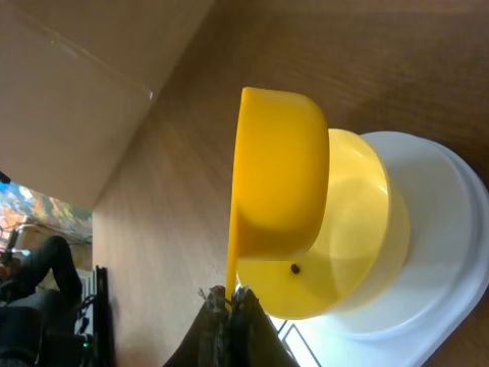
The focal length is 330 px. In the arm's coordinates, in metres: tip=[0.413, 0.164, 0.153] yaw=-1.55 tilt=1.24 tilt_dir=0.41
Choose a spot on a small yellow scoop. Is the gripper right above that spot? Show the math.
Small yellow scoop: pixel (281, 144)
Going straight down, the gripper lands at: (453, 365)
Gap right in the image ≈ 0.026 m (measured parallel to the ground, though from here the point appears left of the landing spot)
Gap up in the image ≈ 0.041 m
Image right, in the arm's axes = (cos(yaw), sin(yaw)) = (cos(-1.55), sin(-1.55)) = (0.021, -1.000)
Image up, in the arm's axes = (-sin(yaw), cos(yaw)) = (1.000, 0.021)
Move = gap right * image right + gap up * image up = 0.026 * (0.021, -1.000) + 0.041 * (1.000, 0.021) = (0.042, -0.025) m
Target = tip + move = (0.413, 0.164) + (0.042, -0.025) = (0.455, 0.139) m
Distance to move = sqrt(0.042^2 + (-0.025)^2) = 0.049 m
Lined up (within 0.02 m)? 0.049 >= 0.02, so no
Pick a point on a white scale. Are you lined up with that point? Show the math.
White scale: pixel (385, 334)
Going straight down, the gripper lands at: (453, 365)
Gap right in the image ≈ -0.019 m
Gap up in the image ≈ 0.014 m
Image right, in the arm's axes = (cos(yaw), sin(yaw)) = (cos(-1.55), sin(-1.55)) = (0.021, -1.000)
Image up, in the arm's axes = (-sin(yaw), cos(yaw)) = (1.000, 0.021)
Move = gap right * image right + gap up * image up = -0.019 * (0.021, -1.000) + 0.014 * (1.000, 0.021) = (0.014, 0.019) m
Target = tip + move = (0.413, 0.164) + (0.014, 0.019) = (0.427, 0.183) m
Distance to move = sqrt(0.014^2 + 0.019^2) = 0.024 m
Lined up (within 0.02 m)? 0.024 >= 0.02, so no
